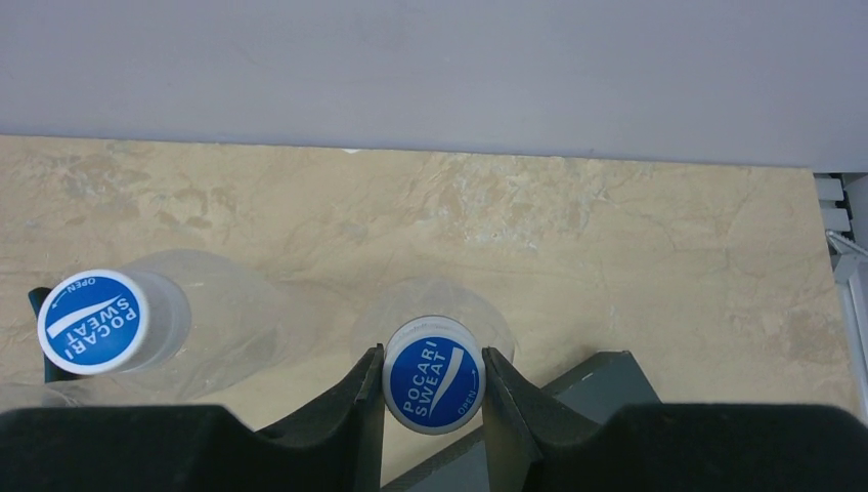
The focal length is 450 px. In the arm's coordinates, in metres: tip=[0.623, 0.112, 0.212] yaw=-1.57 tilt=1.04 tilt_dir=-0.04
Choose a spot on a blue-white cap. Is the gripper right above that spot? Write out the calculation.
Blue-white cap: at (432, 366)
Spot straight below the gripper: (434, 361)
Error right in the picture ≈ -0.002 m
Error up in the picture ≈ -0.003 m
Picture right, in the arm's axes = (cos(yaw), sin(yaw)) = (cos(-1.57), sin(-1.57)) = (0.001, -1.000)
Picture up, in the arm's axes = (-sin(yaw), cos(yaw)) = (1.000, 0.001)
Move = error right × picture right + error up × picture up = -0.002 × (0.001, -1.000) + (-0.003) × (1.000, 0.001) = (-0.003, 0.002) m
New position = tip + move = (0.623, 0.112) + (-0.003, 0.002) = (0.620, 0.114) m
Length of the move = √((-0.003)² + 0.002²) = 0.004 m
Lined up (within 0.02 m)? 0.004 < 0.02, so yes
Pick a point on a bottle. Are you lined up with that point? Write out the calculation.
Bottle: at (432, 322)
Spot straight below the gripper: (434, 361)
Error right in the picture ≈ -0.002 m
Error up in the picture ≈ 0.009 m
Picture right, in the arm's axes = (cos(yaw), sin(yaw)) = (cos(-1.57), sin(-1.57)) = (0.001, -1.000)
Picture up, in the arm's axes = (-sin(yaw), cos(yaw)) = (1.000, 0.001)
Move = error right × picture right + error up × picture up = -0.002 × (0.001, -1.000) + 0.009 × (1.000, 0.001) = (0.009, 0.002) m
New position = tip + move = (0.623, 0.112) + (0.009, 0.002) = (0.632, 0.114) m
Length of the move = √(0.009² + 0.002²) = 0.009 m
Lined up (within 0.02 m)? 0.009 < 0.02, so yes
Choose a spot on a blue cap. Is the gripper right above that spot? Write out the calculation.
Blue cap: at (91, 325)
Spot straight below the gripper: (434, 361)
Error right in the picture ≈ -0.095 m
Error up in the picture ≈ 0.007 m
Picture right, in the arm's axes = (cos(yaw), sin(yaw)) = (cos(-1.57), sin(-1.57)) = (0.001, -1.000)
Picture up, in the arm's axes = (-sin(yaw), cos(yaw)) = (1.000, 0.001)
Move = error right × picture right + error up × picture up = -0.095 × (0.001, -1.000) + 0.007 × (1.000, 0.001) = (0.007, 0.095) m
New position = tip + move = (0.623, 0.112) + (0.007, 0.095) = (0.630, 0.207) m
Length of the move = √(0.007² + 0.095²) = 0.095 m
Lined up (within 0.02 m)? 0.095 ≥ 0.02, so no
